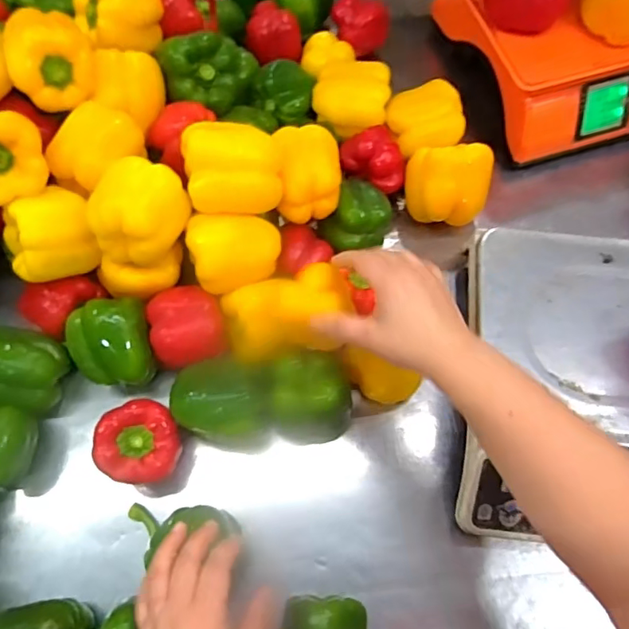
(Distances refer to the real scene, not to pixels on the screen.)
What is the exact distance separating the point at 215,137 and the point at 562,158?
476mm

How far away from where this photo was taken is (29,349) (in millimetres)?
543

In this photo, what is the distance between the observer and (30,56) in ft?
1.715

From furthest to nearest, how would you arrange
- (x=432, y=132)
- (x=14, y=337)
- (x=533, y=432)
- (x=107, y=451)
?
(x=432, y=132) → (x=14, y=337) → (x=107, y=451) → (x=533, y=432)

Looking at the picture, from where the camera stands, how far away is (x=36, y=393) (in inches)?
21.73

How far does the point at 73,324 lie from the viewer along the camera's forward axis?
0.542 meters

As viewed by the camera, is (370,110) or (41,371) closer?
(41,371)

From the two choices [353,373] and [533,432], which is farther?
[353,373]

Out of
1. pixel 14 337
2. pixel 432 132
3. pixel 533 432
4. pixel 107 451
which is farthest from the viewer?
pixel 432 132

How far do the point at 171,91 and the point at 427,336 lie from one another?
42.9 centimetres

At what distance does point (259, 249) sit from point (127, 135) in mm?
181

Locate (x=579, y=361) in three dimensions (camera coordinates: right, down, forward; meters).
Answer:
(0.257, 0.047, 0.517)

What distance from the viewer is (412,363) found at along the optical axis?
0.412m

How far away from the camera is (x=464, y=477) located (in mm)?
517

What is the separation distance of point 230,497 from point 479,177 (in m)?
0.478

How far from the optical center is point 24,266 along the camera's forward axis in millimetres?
524

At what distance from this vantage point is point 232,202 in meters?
0.552

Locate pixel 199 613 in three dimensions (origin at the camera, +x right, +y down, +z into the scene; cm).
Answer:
(-8.4, 21.9, 37.0)

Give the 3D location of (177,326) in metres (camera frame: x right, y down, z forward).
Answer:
(-0.143, 0.014, 0.554)

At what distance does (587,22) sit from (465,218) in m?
0.257

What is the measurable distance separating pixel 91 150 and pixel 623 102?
24.59 inches

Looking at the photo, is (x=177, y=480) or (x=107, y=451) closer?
(x=107, y=451)

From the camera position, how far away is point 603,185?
723 millimetres
